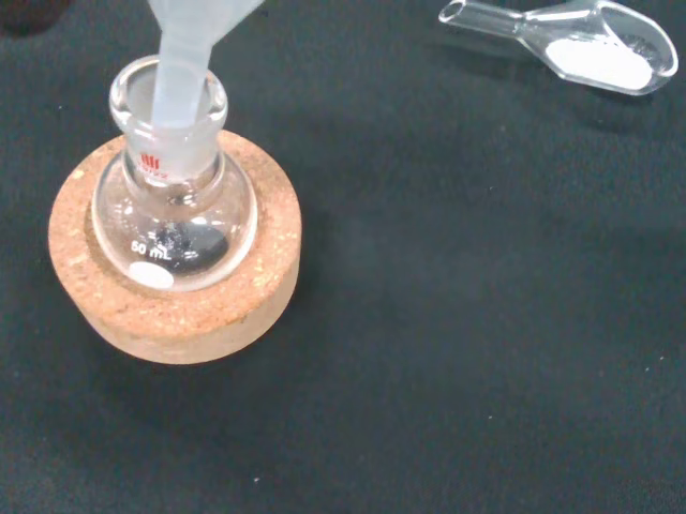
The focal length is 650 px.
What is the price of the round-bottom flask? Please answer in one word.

Unknown

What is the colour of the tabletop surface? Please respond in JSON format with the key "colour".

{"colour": "black"}

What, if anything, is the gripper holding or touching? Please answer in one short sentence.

No gripper is clearly visible in the photo, so it cannot be determined whether it is holding or touching anything.

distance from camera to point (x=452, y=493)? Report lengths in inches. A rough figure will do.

10

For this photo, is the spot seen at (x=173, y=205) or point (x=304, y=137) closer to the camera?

spot seen at (x=173, y=205)

